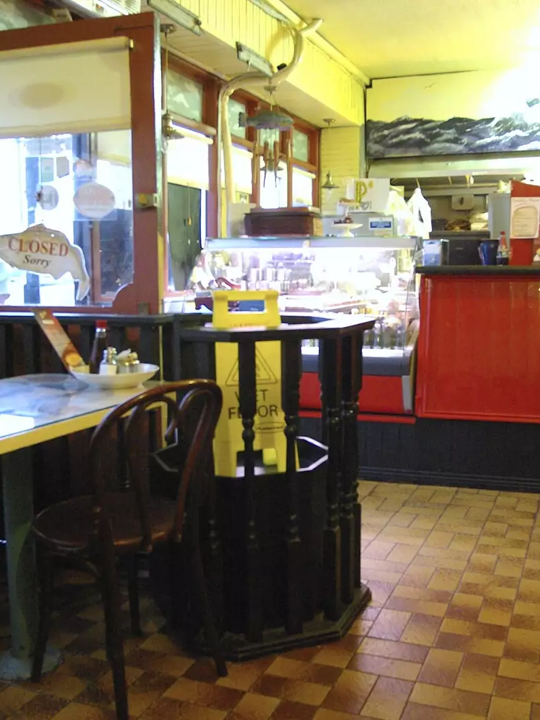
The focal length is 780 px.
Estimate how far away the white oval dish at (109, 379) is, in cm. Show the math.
Opposite edges: (69, 372), (159, 367)
Real size ≈ 31.4 cm
Apparent size = √((159 - 69)² + (372 - 367)²) = 90 px
Distance = focal length · real size / apparent size = 780 · 31.4 / 90 = 272.1 cm
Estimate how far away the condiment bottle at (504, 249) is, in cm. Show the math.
Opposite edges: (505, 231), (502, 265)
Real size ≈ 20.9 cm
Apparent size = √((505 - 502)² + (265 - 231)²) = 34 px
Distance = focal length · real size / apparent size = 780 · 20.9 / 34 = 479.5 cm
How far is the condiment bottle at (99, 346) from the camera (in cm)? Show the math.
Opposite edges: (103, 320), (95, 372)
Real size ≈ 20.8 cm
Apparent size = √((103 - 95)² + (372 - 320)²) = 53 px
Distance = focal length · real size / apparent size = 780 · 20.8 / 53 = 306.1 cm
